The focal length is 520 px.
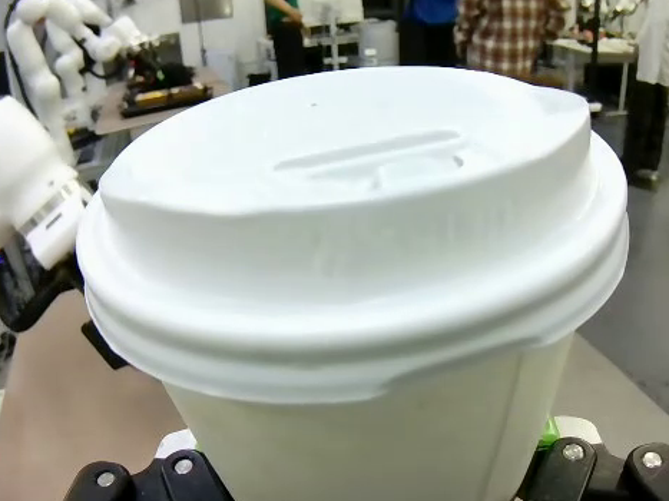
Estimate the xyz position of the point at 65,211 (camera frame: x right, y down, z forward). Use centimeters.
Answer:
(-24.9, -3.6, 43.8)

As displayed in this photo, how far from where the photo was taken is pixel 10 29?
5.330 feet

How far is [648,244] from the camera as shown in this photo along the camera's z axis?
2.569 metres

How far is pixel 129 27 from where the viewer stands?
78.83 inches

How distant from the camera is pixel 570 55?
3.425 m

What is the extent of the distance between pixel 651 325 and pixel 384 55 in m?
3.488

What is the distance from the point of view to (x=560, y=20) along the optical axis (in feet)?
7.649

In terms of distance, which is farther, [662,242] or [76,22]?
[662,242]

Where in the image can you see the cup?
(355, 322)

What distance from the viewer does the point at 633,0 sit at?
4.510 meters

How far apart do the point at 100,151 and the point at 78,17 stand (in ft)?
1.957

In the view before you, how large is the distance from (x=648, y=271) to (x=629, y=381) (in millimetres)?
892

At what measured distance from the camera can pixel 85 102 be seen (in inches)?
105.26

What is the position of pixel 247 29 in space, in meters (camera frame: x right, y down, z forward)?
(-1.108, -2.772, 6.101)

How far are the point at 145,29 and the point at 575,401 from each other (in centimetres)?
601.9

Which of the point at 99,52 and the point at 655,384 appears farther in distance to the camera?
the point at 99,52

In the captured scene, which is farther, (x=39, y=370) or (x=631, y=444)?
(x=631, y=444)

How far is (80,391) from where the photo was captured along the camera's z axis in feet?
2.148
